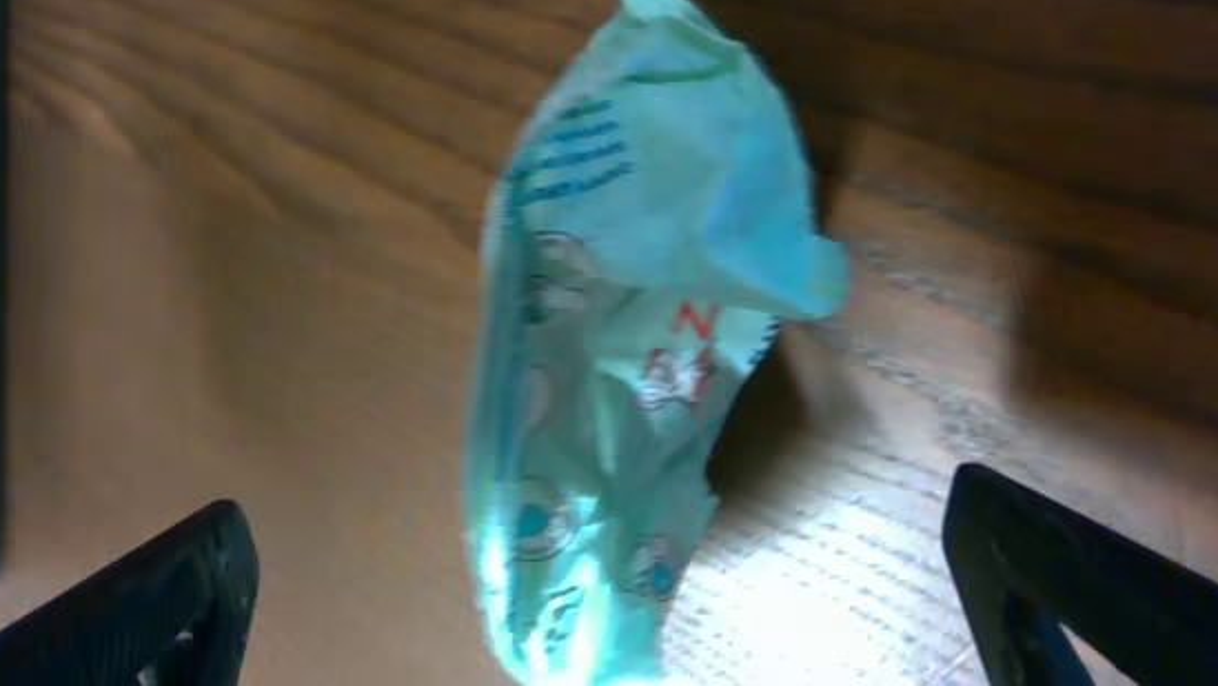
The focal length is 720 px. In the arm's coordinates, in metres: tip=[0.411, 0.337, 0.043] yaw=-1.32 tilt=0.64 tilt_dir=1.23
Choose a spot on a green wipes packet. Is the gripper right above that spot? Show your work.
Green wipes packet: pixel (655, 254)
Spot straight below the gripper: (609, 523)
Offset right in the picture ≈ 0.007 m
Offset up in the picture ≈ 0.038 m
Picture right, in the arm's axes = (cos(yaw), sin(yaw)) = (cos(-1.32), sin(-1.32)) = (0.248, -0.969)
Picture up, in the arm's axes = (-sin(yaw), cos(yaw)) = (0.969, 0.248)
Move = offset right * picture right + offset up * picture up = 0.007 * (0.248, -0.969) + 0.038 * (0.969, 0.248) = (0.039, 0.003) m
Target = tip + move = (0.411, 0.337) + (0.039, 0.003) = (0.450, 0.340) m
Distance to move = sqrt(0.039^2 + 0.003^2) = 0.039 m
Lined up (within 0.02 m)? 0.039 >= 0.02, so no
